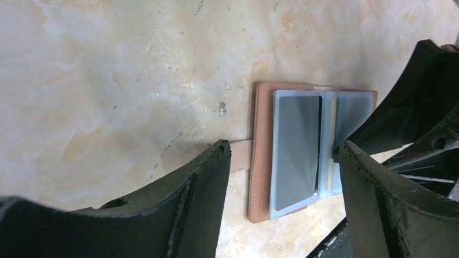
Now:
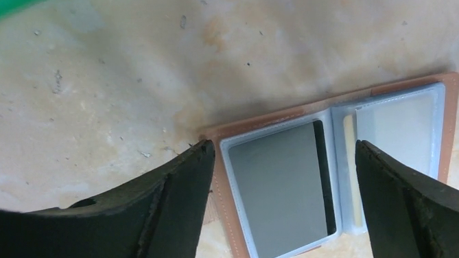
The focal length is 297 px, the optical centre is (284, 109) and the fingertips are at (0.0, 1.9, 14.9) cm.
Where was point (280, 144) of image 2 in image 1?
[303, 106]
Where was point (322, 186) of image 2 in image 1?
[316, 149]
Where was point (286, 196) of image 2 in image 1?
[299, 150]
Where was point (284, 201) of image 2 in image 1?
[298, 153]
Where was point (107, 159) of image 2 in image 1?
[202, 80]
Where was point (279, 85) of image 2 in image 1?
[308, 66]
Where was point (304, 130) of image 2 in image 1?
[314, 100]
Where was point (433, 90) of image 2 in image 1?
[370, 95]
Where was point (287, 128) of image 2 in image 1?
[308, 95]
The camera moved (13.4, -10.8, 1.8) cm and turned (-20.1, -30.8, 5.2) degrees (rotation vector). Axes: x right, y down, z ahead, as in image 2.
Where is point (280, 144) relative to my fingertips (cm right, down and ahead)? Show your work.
In image 1: (303, 106)
Lens distortion: small
Without the rotation = (303, 106) rotated by (20.1, 30.8, -5.2) degrees = (493, -31)
Disparity in x = 493 - 280 = 213 px
Pixels from centre = 493 - 284 = 209 px
Depth = (focal length * move right - pixels from centre * move ahead) / disparity = (297 * 13.4 - 209 * 1.8) / 213 = (3979.8 - 376.2) / 213 = 3603.6 / 213 = 16.9 cm
Right of the camera = (x - centre x) * depth / focal length = (280 - 284) * 16.9 / 297 = -0.2 cm
Down from the camera = (y - centre y) * depth / focal length = (144 - 109) * 16.9 / 297 = 2.0 cm
From the fingertips = (right, down, depth) - fingertips = (-0.2, 2.0, 16.9) - (0.0, 1.9, 14.9) = (-0.2, 0.1, 2.0) cm
Between the fingers? maybe
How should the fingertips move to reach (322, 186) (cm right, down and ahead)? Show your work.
In image 1: (316, 149)
Lens distortion: small
Without the rotation = (316, 149) rotated by (20.1, 30.8, -5.2) degrees = (511, 25)
Disparity in x = 511 - 322 = 189 px
Pixels from centre = 511 - 284 = 227 px
Depth = (focal length * move right - pixels from centre * move ahead) / disparity = (297 * 13.4 - 227 * 1.8) / 189 = (3979.8 - 408.6) / 189 = 3571.2 / 189 = 18.9 cm
Right of the camera = (x - centre x) * depth / focal length = (322 - 284) * 18.9 / 297 = 2.4 cm
Down from the camera = (y - centre y) * depth / focal length = (186 - 109) * 18.9 / 297 = 4.9 cm
From the fingertips = (right, down, depth) - fingertips = (2.4, 4.9, 18.9) - (0.0, 1.9, 14.9) = (2.4, 3.0, 4.0) cm
Between the fingers? no
